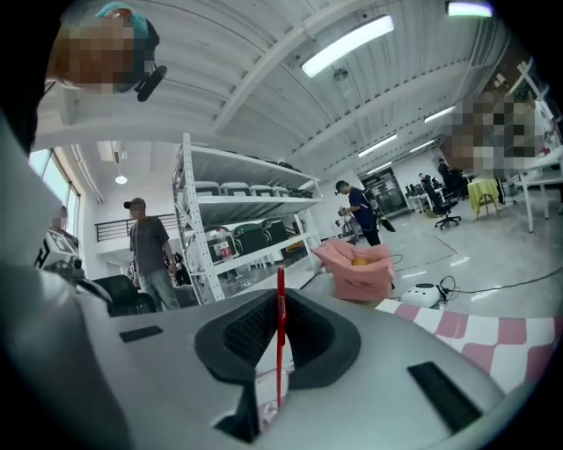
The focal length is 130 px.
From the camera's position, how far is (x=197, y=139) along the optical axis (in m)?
1.533

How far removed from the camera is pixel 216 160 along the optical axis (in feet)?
3.325

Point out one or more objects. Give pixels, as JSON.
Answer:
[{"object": "star stick", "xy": [279, 352]}]

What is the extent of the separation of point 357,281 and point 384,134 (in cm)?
457.1

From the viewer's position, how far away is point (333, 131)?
237.7cm

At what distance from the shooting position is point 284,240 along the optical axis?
53.18 inches

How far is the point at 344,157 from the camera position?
13.490ft

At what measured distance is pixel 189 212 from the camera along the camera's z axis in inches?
34.39

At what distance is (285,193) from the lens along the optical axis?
165.7 centimetres

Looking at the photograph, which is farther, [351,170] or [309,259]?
[351,170]

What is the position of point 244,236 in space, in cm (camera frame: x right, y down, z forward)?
(-28.1, 10.6, 101.8)

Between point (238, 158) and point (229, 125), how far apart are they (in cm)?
122.5

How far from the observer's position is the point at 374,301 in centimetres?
121.6

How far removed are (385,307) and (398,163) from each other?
256.31 inches

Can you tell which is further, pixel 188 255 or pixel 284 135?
pixel 284 135

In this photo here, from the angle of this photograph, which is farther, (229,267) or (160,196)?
(160,196)

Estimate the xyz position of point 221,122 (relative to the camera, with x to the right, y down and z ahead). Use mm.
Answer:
(-799, -1357, 1441)

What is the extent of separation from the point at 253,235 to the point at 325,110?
254.9cm
